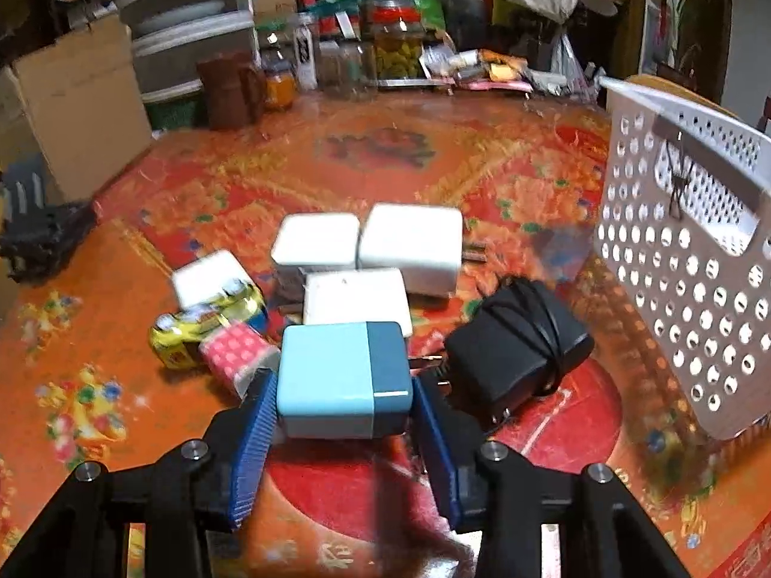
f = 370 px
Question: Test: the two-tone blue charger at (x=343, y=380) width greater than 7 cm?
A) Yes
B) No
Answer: B

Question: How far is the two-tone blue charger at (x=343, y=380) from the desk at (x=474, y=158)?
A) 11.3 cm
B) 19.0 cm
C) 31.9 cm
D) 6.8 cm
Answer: C

